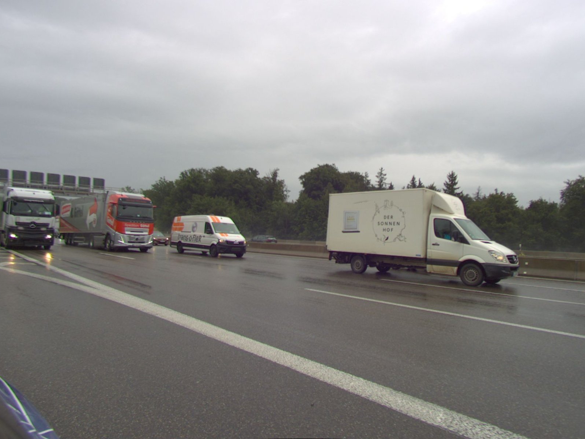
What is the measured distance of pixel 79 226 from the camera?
2977 cm

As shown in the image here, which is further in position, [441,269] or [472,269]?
[441,269]

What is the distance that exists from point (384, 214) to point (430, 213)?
5.40 feet

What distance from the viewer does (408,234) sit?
12439 mm

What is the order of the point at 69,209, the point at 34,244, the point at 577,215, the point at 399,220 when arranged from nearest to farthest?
the point at 399,220 → the point at 34,244 → the point at 69,209 → the point at 577,215

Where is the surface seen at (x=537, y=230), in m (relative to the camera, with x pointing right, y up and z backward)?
(52.60, -2.25, -76.45)

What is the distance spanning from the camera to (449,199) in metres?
13.0

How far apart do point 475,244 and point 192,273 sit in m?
9.21

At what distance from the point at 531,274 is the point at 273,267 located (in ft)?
36.5

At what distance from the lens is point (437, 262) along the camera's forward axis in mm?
11738

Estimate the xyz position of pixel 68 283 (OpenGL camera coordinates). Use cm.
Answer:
(-576, -161, -965)

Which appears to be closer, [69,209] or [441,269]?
[441,269]

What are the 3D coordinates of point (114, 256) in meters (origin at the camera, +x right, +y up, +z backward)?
(-9.69, -1.99, -20.26)

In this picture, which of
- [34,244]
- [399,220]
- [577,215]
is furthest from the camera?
[577,215]

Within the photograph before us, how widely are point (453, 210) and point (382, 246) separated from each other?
2.75m

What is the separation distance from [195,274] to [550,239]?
282 ft

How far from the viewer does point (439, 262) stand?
11688mm

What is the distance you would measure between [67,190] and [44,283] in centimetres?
5188

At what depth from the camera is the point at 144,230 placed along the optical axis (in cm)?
2450

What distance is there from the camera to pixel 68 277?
11203 millimetres

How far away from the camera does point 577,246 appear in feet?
255

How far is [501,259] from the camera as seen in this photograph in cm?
1080

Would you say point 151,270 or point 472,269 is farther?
point 151,270
